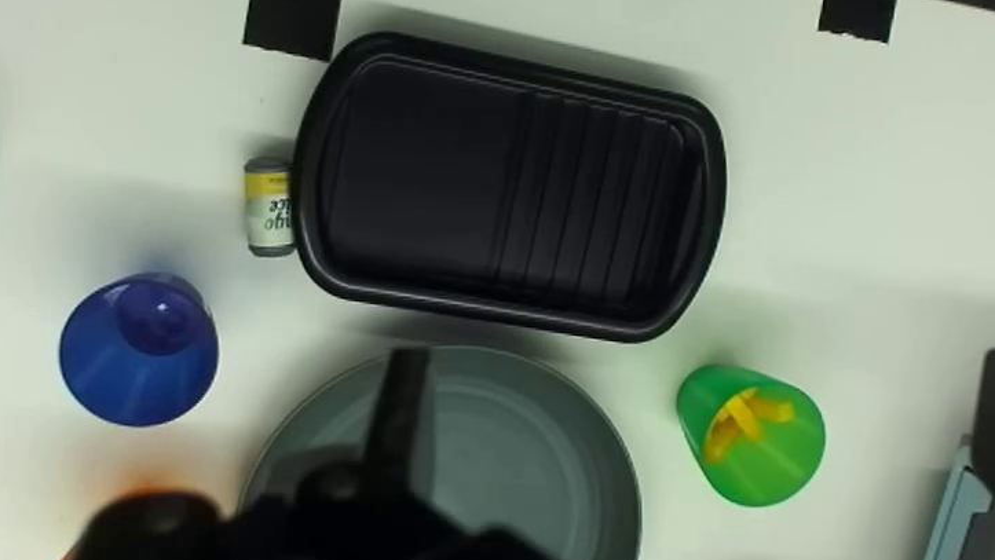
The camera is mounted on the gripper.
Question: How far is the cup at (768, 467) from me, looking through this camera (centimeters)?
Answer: around 59.8 cm

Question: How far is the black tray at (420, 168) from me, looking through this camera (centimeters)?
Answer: around 60.7 cm

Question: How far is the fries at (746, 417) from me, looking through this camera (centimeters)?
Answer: around 60.4 cm

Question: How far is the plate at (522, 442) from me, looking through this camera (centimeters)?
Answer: around 64.7 cm

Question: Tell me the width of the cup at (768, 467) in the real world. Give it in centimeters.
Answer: around 9.5 cm

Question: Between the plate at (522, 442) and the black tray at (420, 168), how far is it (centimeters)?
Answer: around 18.8 cm

